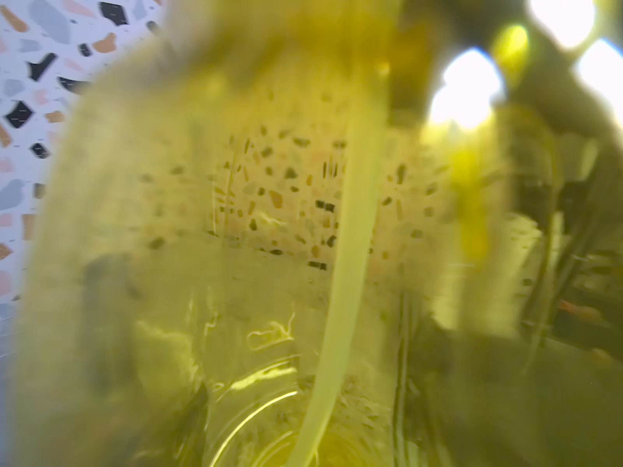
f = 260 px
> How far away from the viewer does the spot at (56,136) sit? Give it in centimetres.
about 51.8 cm
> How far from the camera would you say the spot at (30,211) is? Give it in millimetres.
about 506 mm
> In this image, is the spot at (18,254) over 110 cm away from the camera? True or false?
false
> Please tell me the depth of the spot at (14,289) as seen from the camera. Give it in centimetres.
about 50.8 cm
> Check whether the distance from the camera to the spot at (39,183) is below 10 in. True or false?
false
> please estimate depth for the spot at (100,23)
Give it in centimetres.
about 54.0 cm
